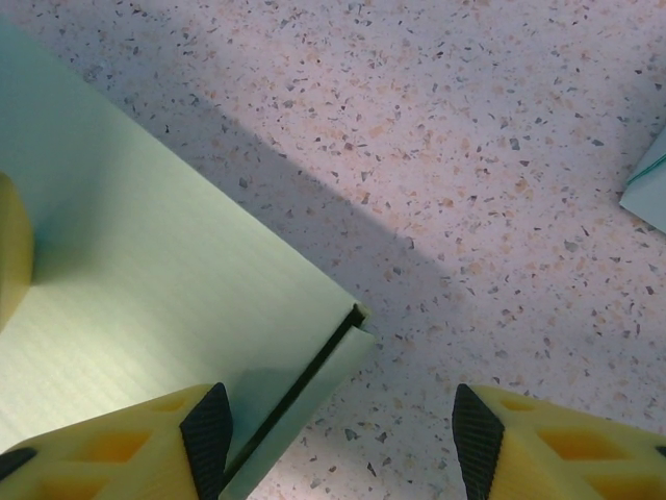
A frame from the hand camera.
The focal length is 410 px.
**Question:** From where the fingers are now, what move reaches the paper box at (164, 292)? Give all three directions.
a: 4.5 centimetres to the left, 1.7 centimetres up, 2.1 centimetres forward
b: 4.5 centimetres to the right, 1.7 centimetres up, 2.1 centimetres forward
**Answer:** a

